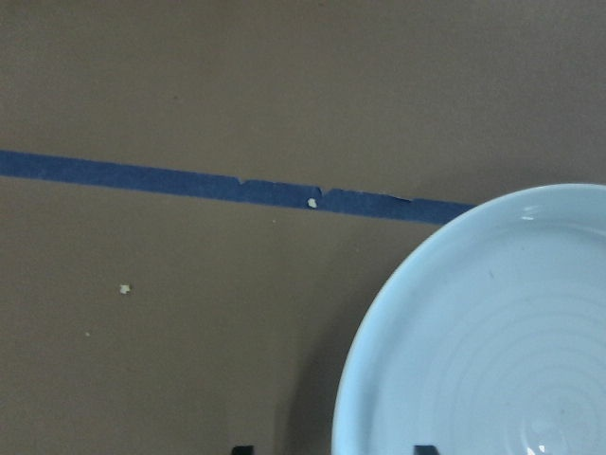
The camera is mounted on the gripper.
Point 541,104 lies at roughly 7.3 inches from the camera.
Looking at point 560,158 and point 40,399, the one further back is point 560,158.
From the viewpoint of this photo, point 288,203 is 6.8 inches away.
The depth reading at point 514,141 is 7.2 inches.
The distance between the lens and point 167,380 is 6.4 inches.
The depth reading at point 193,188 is 6.7 inches.
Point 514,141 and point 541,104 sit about 0.8 inches from each other.
